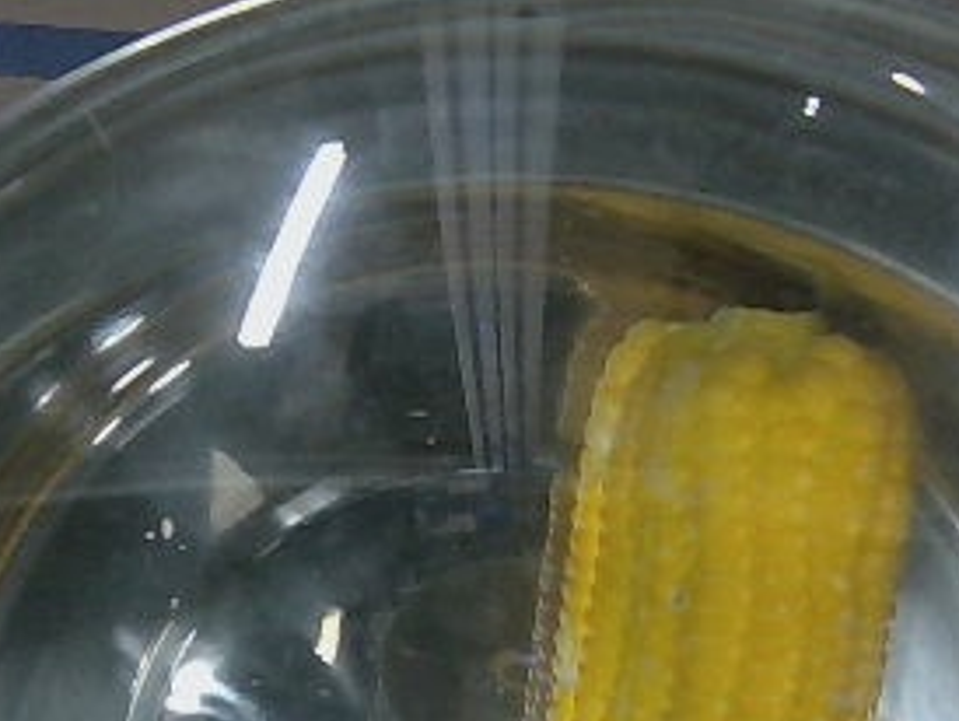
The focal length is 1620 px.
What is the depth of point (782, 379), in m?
0.227
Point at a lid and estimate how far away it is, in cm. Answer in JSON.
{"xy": [61, 617], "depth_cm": 25.5}
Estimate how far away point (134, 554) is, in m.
0.257
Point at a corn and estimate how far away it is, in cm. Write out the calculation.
Location: (729, 558)
Endpoints: (553, 550), (890, 613)
Span in pixels = √((890 - 553)² + (613 - 550)²) = 343 px
Actual span ≈ 5.1 cm
Depth = focal length · actual span / span in pixels = 1620 · 5.1 / 343 = 24.1 cm
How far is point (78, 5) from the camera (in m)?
0.307
